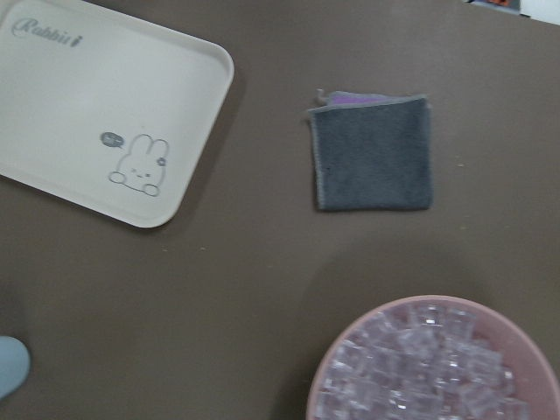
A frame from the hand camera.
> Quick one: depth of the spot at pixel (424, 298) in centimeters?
The camera is 32.9cm from the spot at pixel (424, 298).
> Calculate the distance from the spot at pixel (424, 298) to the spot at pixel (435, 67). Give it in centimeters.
Roughly 27.3cm in a straight line.
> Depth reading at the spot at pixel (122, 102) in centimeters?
Maybe 46.3cm.
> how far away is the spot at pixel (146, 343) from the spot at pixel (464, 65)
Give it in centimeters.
46.3cm or so.
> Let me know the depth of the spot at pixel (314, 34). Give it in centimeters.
That's 47.0cm.
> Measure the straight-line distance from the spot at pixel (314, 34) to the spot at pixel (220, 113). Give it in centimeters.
Somewhere around 14.3cm.
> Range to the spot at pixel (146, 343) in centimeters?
Looks like 42.3cm.
